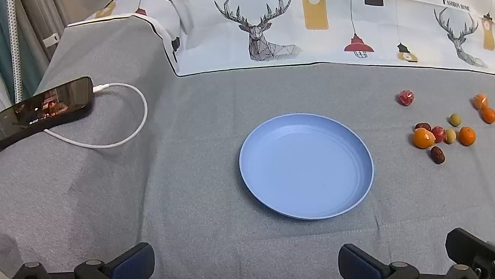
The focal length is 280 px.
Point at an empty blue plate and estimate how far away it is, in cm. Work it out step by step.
Location: (306, 167)
Endpoints: (241, 145), (370, 188)
Apparent size = √((370 − 241)² + (188 − 145)²) = 136 px
Real size ≈ 20.2 cm
Distance from the camera = focal length × real size / apparent size = 280 × 20.2 / 136 = 41.6 cm
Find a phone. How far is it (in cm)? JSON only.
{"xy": [41, 109], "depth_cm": 28.7}
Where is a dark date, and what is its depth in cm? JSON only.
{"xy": [437, 154], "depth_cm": 41.4}
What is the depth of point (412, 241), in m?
0.342
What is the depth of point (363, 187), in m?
0.383
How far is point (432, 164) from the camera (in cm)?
41.6
